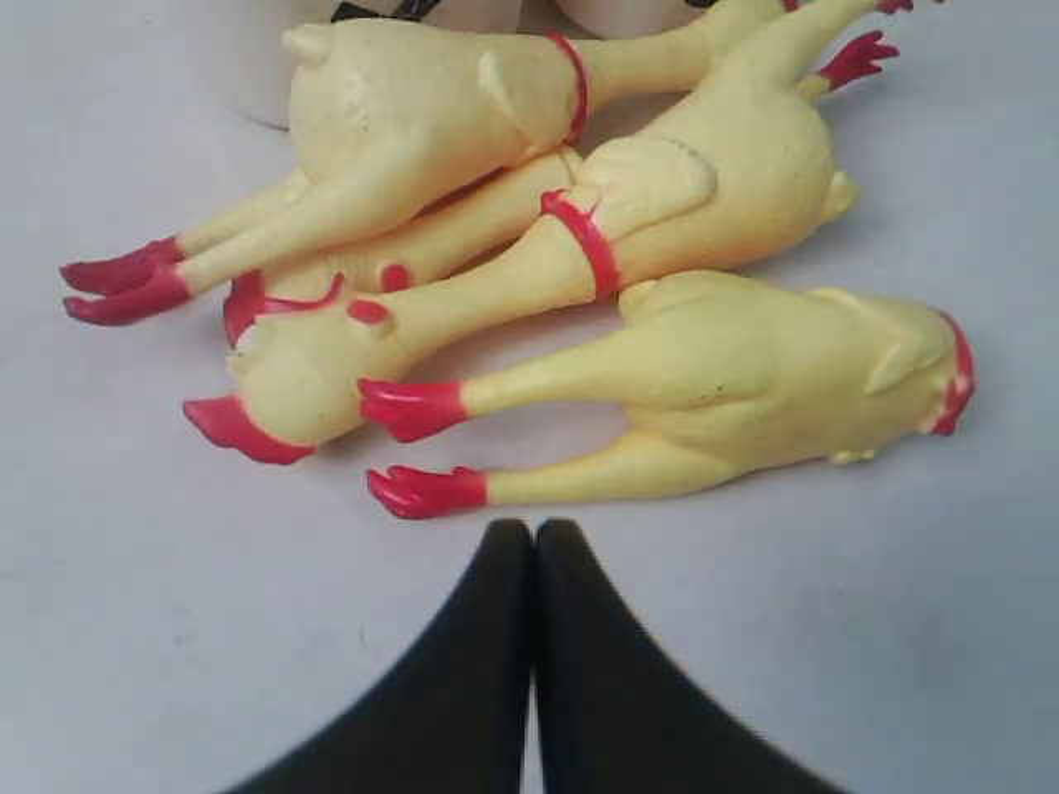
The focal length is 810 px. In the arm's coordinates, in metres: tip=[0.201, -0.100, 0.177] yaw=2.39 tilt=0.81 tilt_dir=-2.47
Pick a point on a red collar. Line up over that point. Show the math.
Red collar: pixel (962, 384)
Going straight down, the gripper lands at: (449, 679)
Error right in the picture ≈ 0.180 m
Error up in the picture ≈ 0.099 m
Picture right, in the arm's axes = (cos(yaw), sin(yaw)) = (cos(2.39), sin(2.39)) = (-0.731, 0.683)
Picture up, in the arm's axes = (-sin(yaw), cos(yaw)) = (-0.683, -0.731)
Move = error right * picture right + error up * picture up = 0.180 * (-0.731, 0.683) + 0.099 * (-0.683, -0.731) = (-0.199, 0.051) m
New position = tip + move = (0.201, -0.100) + (-0.199, 0.051) = (0.002, -0.049) m
Distance to move = sqrt((-0.199)^2 + 0.051^2) = 0.205 m
Already lined up (within 0.02 m)? 0.205 >= 0.02, so no
